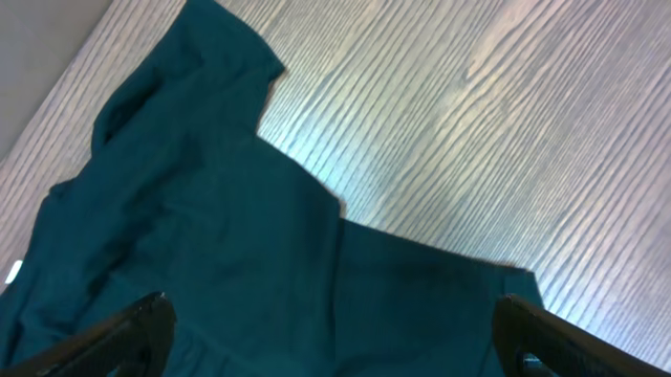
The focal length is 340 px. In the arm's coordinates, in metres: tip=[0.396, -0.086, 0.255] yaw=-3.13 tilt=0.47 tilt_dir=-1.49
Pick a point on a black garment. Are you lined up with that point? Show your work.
Black garment: at (192, 216)
Going straight down, the gripper lands at: (342, 230)
Gap right in the image ~ -0.161 m
Gap up in the image ~ 0.014 m
Image right, in the arm's axes = (cos(yaw), sin(yaw)) = (cos(-3.13), sin(-3.13)) = (-1.000, -0.012)
Image up, in the arm's axes = (-sin(yaw), cos(yaw)) = (0.012, -1.000)
Move = gap right * image right + gap up * image up = -0.161 * (-1.000, -0.012) + 0.014 * (0.012, -1.000) = (0.161, -0.012) m
Target = tip + move = (0.396, -0.086) + (0.161, -0.012) = (0.557, -0.098) m
Length of the move = sqrt(0.161**2 + (-0.012)**2) = 0.161 m
Lined up (within 0.02 m)? 0.161 >= 0.02, so no
